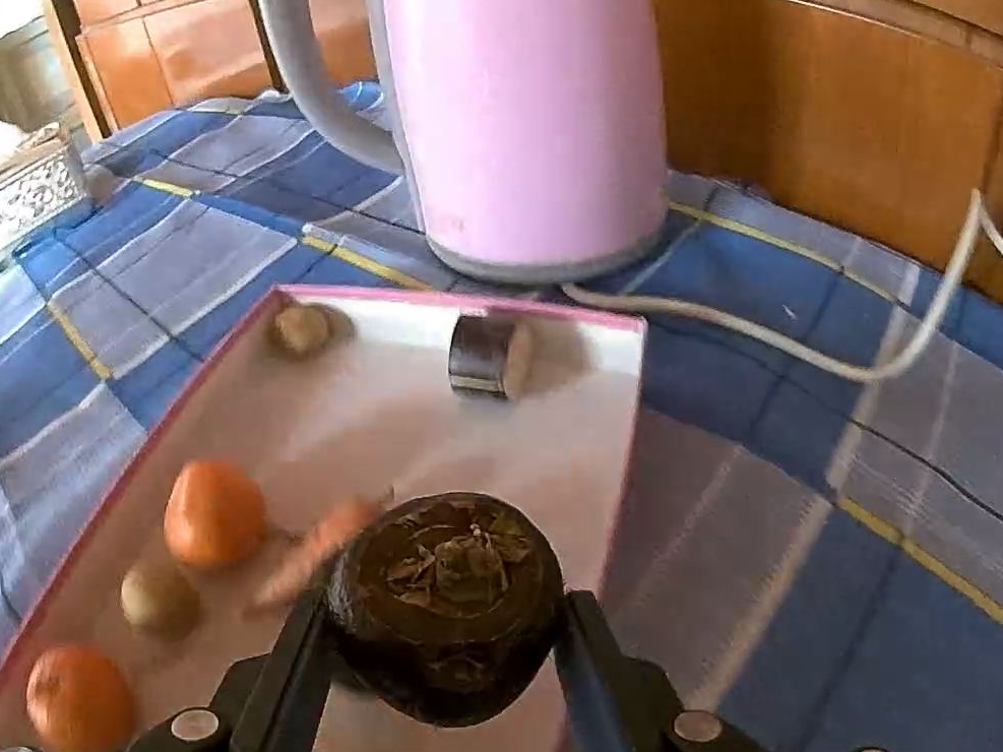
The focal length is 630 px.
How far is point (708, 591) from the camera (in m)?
0.195
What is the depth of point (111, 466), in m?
0.276
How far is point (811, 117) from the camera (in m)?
0.309
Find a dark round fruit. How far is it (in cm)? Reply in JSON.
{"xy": [448, 593], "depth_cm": 10.5}
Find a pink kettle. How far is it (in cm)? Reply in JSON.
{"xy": [510, 20], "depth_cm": 22.3}
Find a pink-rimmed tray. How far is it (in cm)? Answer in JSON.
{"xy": [369, 415], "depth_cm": 27.3}
